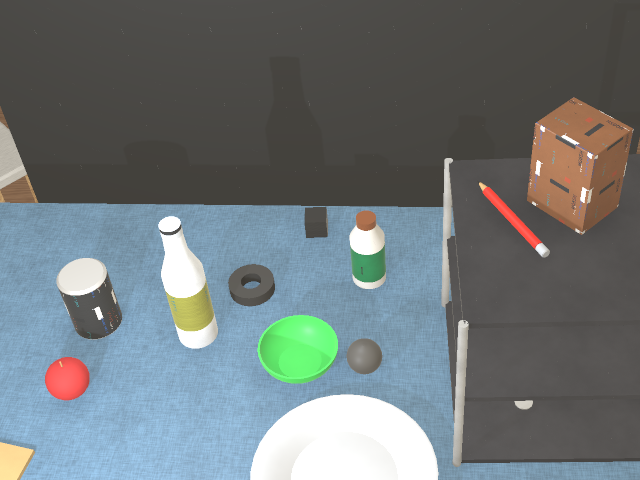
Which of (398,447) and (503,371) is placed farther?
(398,447)

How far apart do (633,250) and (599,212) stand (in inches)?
2.36

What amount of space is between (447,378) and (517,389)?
20.8 cm

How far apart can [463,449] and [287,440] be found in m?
0.235

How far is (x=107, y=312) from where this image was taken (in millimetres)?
1417

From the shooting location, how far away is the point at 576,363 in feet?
3.828

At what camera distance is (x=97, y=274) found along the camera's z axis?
138.9 cm

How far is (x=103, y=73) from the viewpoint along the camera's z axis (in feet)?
5.454

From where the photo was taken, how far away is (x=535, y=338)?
3.932ft

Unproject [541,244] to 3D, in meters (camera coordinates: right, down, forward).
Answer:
(0.257, 0.005, 1.105)

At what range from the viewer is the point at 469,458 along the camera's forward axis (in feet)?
4.081

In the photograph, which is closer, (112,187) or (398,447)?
(398,447)

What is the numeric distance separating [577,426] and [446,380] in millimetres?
188

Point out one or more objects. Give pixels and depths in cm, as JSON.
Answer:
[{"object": "bottle", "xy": [186, 288], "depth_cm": 132.5}]

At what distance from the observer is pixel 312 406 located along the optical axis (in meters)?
1.311

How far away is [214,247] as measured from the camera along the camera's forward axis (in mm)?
1565

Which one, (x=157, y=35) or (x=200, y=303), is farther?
(x=157, y=35)

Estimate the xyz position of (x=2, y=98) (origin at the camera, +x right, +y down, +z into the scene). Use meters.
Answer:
(-0.576, -0.257, 1.725)
